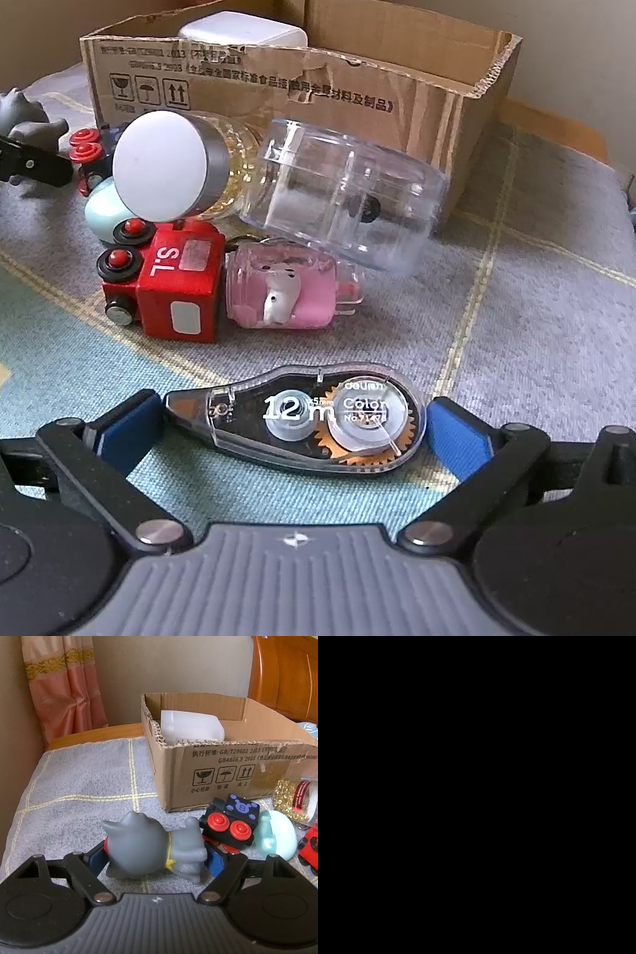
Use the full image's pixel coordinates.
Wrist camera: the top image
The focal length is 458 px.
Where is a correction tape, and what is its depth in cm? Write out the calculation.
Position in the image: (304, 419)
Edge pixels: (295, 365), (295, 471)
Size in the image = 471 - 365 = 106 px
Physical size ≈ 3.3 cm
Distance from the camera = focal length * physical size / size in the image = 458 * 3.3 / 106 = 14.3 cm
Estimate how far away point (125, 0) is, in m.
0.62
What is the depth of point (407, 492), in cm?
13.5
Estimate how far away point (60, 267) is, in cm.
20.4
